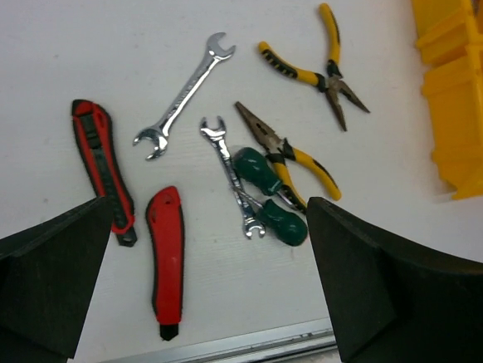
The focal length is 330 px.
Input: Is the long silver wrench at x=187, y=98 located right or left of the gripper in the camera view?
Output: left
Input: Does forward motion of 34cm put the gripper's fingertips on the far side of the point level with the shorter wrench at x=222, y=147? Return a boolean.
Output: true
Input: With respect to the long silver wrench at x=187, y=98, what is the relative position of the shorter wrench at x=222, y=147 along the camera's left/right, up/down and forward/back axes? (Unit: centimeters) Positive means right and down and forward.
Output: 4.0, 5.4, 0.6
